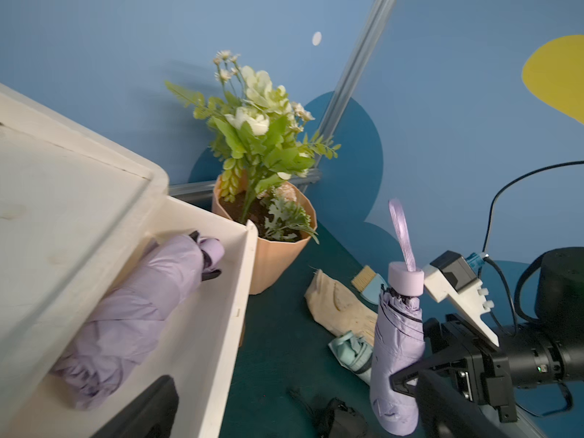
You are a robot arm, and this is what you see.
(1) What depth would a depth sensor at the camera report for pixel (x=464, y=352)? Measure in metres. No need to be exact. Reply in plain English.
Solution: 0.23 m, roughly.
(2) how far is pixel (x=65, y=196) from pixel (x=535, y=171) in real life
Measure in metres. No need to be exact. Reply in plain English.
Solution: About 0.70 m.
(3) Say which is nearer to the lens: pixel (x=65, y=196) or pixel (x=24, y=249). Reply in plain English.
Solution: Pixel (x=24, y=249), by the look of it.
(4) Is pixel (x=575, y=302) at a shallower depth than pixel (x=549, y=149)?
Solution: Yes.
